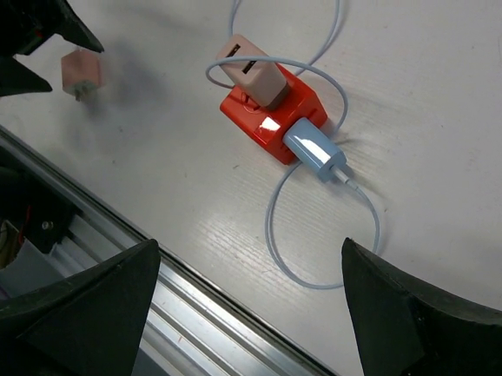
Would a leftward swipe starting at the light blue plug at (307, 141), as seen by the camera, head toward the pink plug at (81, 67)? yes
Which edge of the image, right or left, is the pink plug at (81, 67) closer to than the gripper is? left
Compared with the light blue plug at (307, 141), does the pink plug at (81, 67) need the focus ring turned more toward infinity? yes
